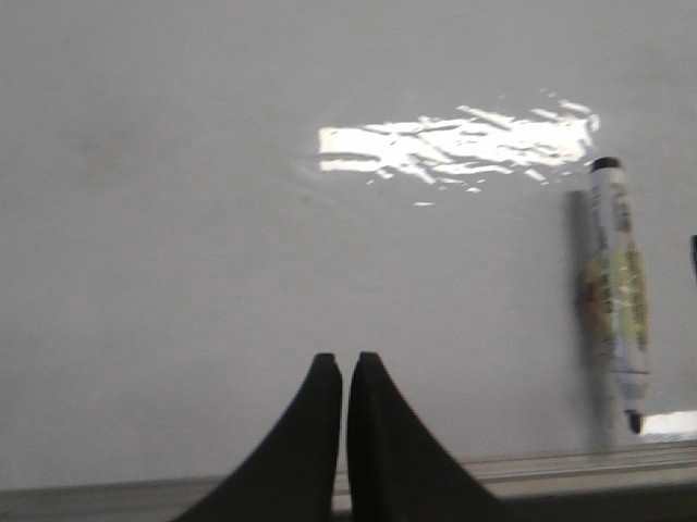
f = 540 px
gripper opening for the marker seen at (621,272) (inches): 0.8
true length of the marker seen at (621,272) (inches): 5.1
